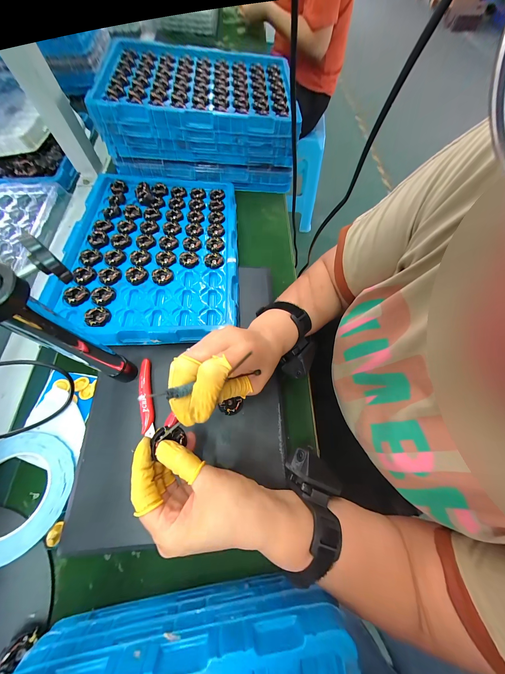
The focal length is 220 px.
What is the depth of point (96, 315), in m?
0.301
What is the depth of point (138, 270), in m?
0.361
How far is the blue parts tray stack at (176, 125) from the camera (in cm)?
48.1
